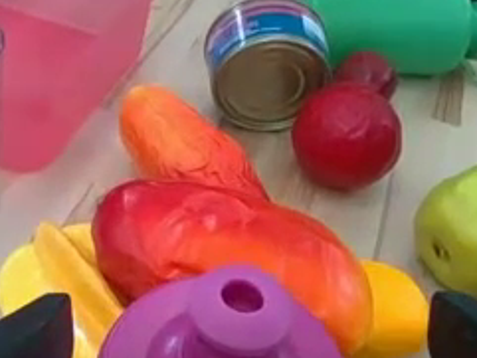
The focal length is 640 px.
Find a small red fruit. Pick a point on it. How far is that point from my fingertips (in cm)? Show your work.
Where the fingertips would meet: pixel (261, 320), depth: about 11.0 cm
Small red fruit: pixel (345, 135), depth: about 38.2 cm
Forward = object depth - fingertip depth = 38.2 - 11.0 = 27.2 cm
Right of the fingertips: about 7.5 cm
Down from the fingertips: about -6.3 cm
Total distance = sqrt(forward^2 + right^2 + down^2) = sqrt(27.2^2 + 7.5^2 + (-6.3)^2) = 28.9 cm
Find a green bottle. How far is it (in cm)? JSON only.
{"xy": [410, 20], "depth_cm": 47.6}
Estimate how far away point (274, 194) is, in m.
0.41
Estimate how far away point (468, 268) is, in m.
0.34
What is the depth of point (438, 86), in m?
0.52
